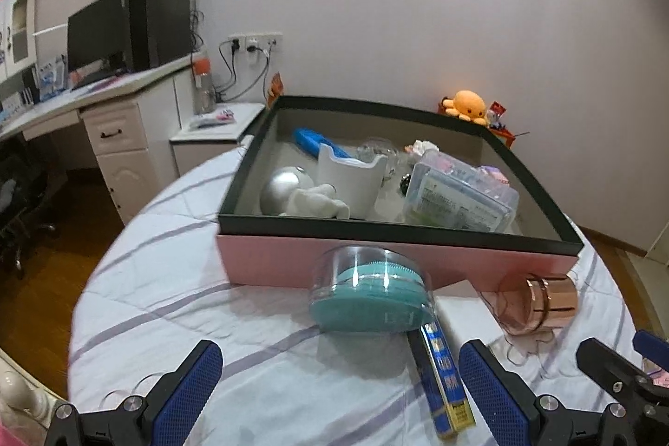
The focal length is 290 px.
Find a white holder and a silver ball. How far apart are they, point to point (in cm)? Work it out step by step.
White holder: at (356, 180), depth ~ 20.6 cm
Silver ball: at (284, 180), depth ~ 19.3 cm
Gap in the image plane ~ 5.2 cm
Depth gap = 20.6 - 19.3 = 1.3 cm
Straight-line distance = sqrt(gap in the image plane**2 + depth gap**2) = sqrt(5.2**2 + 1.3**2) = 5.4 cm
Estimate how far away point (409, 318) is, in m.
0.149
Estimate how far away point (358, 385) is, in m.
0.149
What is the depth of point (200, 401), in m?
0.084
